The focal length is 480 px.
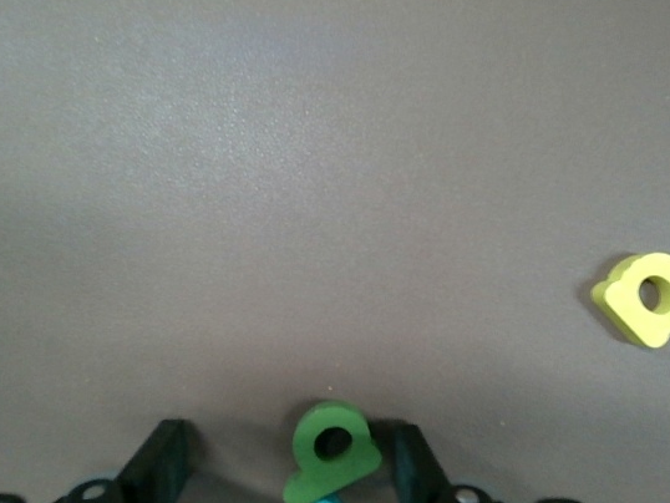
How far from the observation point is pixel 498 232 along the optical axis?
0.15 m

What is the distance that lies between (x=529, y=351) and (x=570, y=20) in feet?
0.35

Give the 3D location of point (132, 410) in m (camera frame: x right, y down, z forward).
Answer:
(-0.065, 0.051, 0.151)

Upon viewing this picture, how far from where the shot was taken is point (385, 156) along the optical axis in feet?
0.51

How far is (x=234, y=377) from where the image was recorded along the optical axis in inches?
5.96

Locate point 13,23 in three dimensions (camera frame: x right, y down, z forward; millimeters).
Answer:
(-106, -75, 157)

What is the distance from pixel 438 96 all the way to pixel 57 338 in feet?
0.48

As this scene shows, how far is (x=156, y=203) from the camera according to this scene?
154 millimetres

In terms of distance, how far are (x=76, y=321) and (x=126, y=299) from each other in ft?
0.06

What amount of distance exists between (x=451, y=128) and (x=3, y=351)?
0.530ft

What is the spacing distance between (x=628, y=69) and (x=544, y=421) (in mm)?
115

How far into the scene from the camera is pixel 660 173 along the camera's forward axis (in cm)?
15.4

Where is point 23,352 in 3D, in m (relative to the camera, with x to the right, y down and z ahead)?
(-0.101, 0.033, 0.152)

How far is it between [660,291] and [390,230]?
0.09 meters

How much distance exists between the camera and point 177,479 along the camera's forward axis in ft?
0.47

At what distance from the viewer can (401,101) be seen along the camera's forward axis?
0.510 ft

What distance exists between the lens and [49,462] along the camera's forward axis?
0.494 ft

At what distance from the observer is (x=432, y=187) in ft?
0.51
